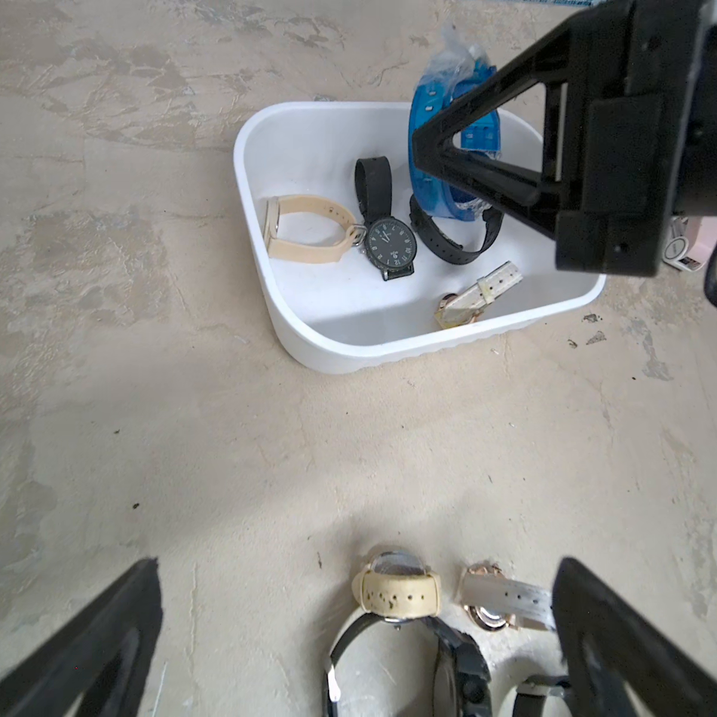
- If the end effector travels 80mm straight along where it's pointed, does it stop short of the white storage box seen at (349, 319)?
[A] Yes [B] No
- [A] Yes
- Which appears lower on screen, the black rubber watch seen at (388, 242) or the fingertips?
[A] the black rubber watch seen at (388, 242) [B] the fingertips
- [B] the fingertips
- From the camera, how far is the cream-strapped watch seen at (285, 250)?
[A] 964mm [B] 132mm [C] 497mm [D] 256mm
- [D] 256mm
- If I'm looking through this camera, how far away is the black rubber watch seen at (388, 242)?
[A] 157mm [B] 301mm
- [B] 301mm
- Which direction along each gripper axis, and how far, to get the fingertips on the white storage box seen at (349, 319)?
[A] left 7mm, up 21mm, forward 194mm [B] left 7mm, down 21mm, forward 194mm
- [B] left 7mm, down 21mm, forward 194mm
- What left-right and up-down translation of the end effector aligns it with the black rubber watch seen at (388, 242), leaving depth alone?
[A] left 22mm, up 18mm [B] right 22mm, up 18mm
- [B] right 22mm, up 18mm
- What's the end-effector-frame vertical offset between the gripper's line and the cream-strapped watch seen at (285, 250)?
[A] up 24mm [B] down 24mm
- [A] up 24mm
